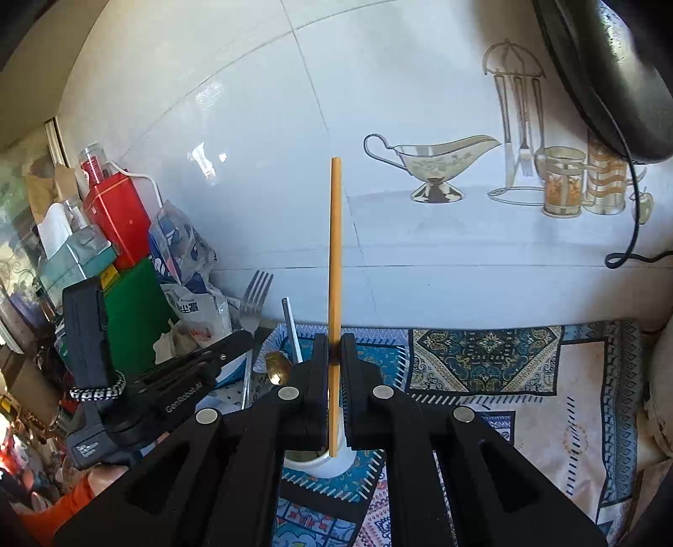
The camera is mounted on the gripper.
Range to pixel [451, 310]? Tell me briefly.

That's 32.5 cm.

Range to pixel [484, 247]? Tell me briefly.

That's 25.2 cm.

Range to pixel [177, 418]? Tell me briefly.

That's 12.7 cm.

